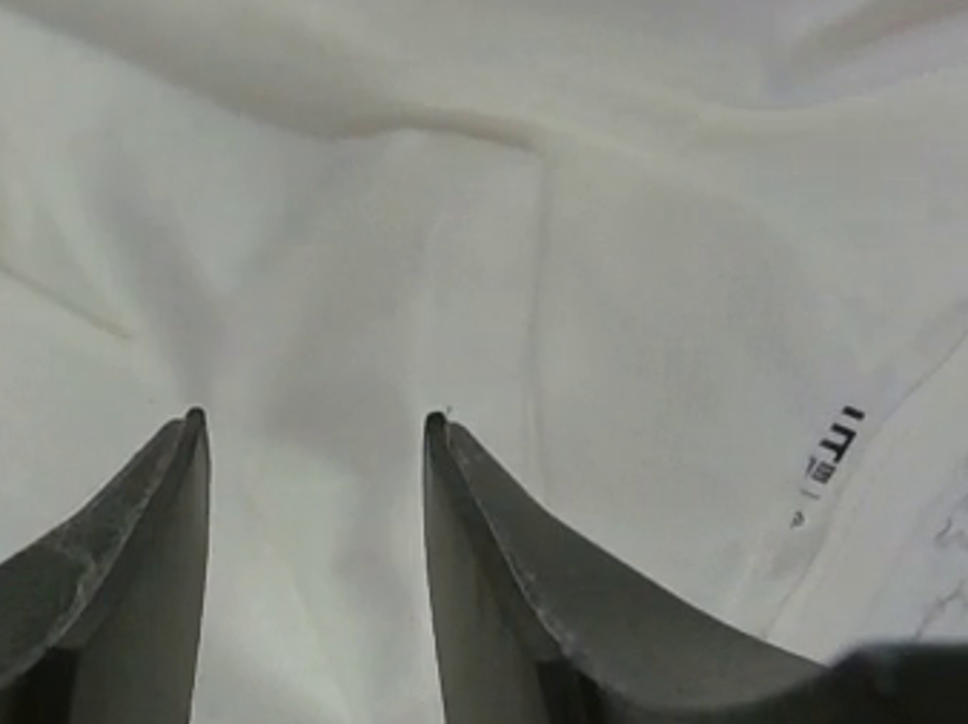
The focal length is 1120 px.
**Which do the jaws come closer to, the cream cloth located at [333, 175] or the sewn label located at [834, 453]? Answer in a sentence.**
Go with the cream cloth.

